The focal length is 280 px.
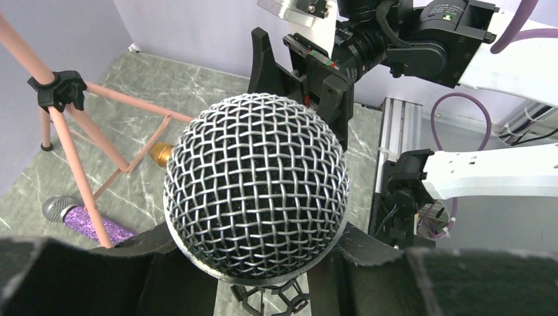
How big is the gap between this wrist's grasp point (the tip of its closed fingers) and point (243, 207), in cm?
7.7

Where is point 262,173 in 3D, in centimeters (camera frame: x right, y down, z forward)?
(-0.4, 0.4, 7.4)

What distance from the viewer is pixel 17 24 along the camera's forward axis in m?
0.505

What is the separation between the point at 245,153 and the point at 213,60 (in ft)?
2.508

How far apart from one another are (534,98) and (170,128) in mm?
621

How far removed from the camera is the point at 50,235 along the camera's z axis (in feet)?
1.691

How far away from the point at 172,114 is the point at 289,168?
0.484 meters

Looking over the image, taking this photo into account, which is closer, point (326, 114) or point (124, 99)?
point (326, 114)

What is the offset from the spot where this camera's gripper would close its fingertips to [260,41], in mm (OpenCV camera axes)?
(-13, -145, 158)

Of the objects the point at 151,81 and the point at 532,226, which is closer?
the point at 532,226

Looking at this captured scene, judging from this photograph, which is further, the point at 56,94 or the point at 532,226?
the point at 532,226

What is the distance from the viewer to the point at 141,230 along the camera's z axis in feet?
1.736

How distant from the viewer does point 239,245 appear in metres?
0.075

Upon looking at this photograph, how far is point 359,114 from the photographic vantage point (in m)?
0.693

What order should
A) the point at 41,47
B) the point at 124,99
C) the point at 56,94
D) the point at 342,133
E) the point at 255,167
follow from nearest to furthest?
the point at 255,167, the point at 342,133, the point at 56,94, the point at 124,99, the point at 41,47

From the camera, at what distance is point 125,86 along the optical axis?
2.309ft

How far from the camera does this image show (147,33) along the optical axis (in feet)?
2.467

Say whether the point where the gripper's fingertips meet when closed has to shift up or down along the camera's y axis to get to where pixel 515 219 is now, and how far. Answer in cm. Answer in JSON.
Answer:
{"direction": "down", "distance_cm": 10.4}

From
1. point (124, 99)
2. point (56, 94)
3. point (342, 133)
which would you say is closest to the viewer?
point (342, 133)

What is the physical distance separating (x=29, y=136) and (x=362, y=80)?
743 mm

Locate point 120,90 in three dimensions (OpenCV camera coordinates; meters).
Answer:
(-0.390, -0.171, 0.696)

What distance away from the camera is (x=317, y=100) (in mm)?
341

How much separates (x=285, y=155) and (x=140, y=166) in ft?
1.950

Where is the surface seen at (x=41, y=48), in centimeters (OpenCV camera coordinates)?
(-46.8, -22.0, 55.4)

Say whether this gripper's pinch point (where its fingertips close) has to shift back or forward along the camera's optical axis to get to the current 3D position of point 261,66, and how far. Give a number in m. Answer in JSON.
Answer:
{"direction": "forward", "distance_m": 0.174}

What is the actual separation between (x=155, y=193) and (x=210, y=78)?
1.085 feet

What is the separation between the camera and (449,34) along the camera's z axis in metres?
0.260
